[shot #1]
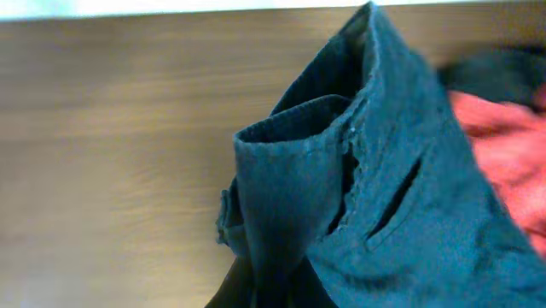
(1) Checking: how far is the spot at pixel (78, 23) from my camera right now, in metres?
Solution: Maybe 0.339 metres.
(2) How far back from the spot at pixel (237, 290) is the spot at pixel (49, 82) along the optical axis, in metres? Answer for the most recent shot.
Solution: The spot at pixel (49, 82) is 0.267 metres farther back.
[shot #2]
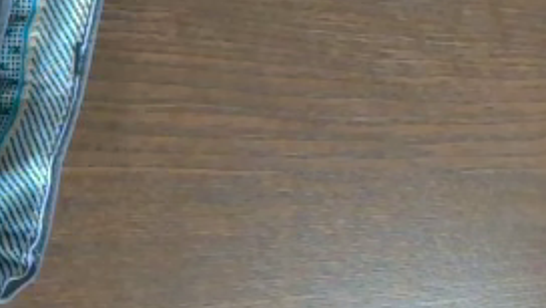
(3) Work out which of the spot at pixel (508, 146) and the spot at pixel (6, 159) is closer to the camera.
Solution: The nearer one is the spot at pixel (6, 159).
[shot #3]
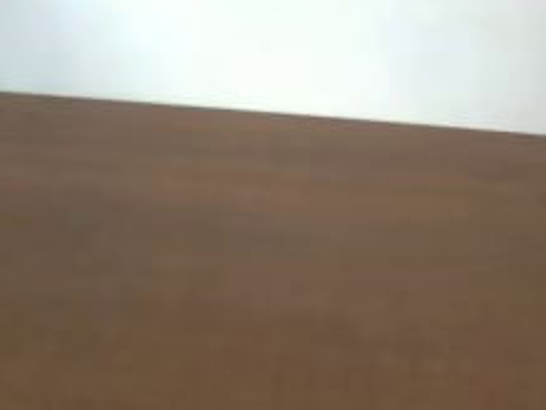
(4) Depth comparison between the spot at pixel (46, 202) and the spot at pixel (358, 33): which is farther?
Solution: The spot at pixel (358, 33), it's more distant.
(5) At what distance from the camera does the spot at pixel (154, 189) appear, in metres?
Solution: That's 0.518 metres.
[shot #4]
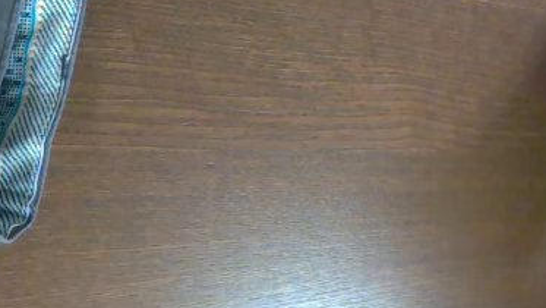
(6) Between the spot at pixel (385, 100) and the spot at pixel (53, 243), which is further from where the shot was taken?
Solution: The spot at pixel (385, 100) is farther.
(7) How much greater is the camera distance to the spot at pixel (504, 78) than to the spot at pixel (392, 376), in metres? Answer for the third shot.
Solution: It's 0.226 metres farther away.
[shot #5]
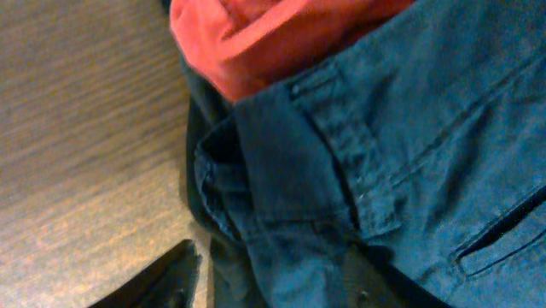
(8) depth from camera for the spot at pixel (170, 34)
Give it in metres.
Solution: It's roughly 0.122 metres from the lens.
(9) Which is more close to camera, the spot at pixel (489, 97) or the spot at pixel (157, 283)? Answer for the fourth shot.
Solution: The closer one is the spot at pixel (157, 283).
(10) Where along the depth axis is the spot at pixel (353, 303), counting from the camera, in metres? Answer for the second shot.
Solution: Its depth is about 0.282 metres.
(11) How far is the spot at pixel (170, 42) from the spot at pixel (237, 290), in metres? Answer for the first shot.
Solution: Straight line: 0.344 metres.
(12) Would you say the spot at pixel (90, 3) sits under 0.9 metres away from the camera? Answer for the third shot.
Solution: Yes.
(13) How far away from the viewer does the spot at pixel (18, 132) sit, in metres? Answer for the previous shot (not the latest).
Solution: 0.185 metres.
